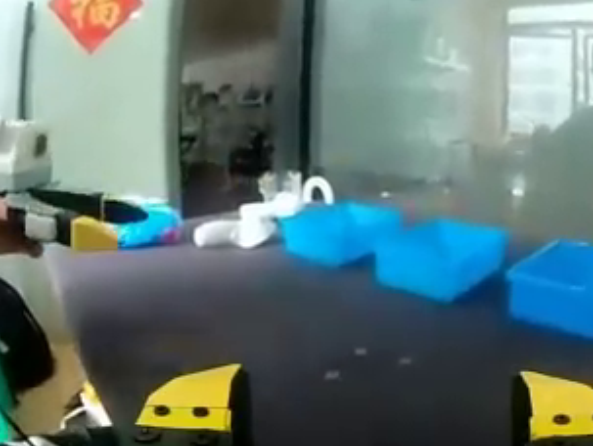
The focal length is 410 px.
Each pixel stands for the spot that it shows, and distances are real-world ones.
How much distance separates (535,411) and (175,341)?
35.0cm

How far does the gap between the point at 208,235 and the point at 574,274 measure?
0.539m

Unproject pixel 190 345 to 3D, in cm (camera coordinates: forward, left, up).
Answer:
(36.9, 10.2, -11.4)

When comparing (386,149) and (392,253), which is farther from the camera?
(386,149)

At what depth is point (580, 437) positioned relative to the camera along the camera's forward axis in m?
0.063

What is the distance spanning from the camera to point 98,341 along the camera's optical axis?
364mm

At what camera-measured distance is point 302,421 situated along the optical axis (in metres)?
0.264

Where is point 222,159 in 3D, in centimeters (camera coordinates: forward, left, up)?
(168.8, 31.2, 25.4)

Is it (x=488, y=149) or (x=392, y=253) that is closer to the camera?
(x=392, y=253)

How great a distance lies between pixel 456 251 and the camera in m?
0.575

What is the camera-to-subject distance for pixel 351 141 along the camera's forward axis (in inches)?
39.68

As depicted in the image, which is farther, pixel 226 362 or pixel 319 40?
pixel 319 40

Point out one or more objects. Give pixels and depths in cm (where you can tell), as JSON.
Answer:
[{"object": "bins", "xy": [447, 257]}, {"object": "red diamond sign", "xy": [96, 4], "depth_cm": 149.6}]

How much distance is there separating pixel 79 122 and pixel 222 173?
27.36 inches

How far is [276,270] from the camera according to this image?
562mm

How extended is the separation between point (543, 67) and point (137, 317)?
72.7cm

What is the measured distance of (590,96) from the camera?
0.539 m

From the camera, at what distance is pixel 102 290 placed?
48.7cm
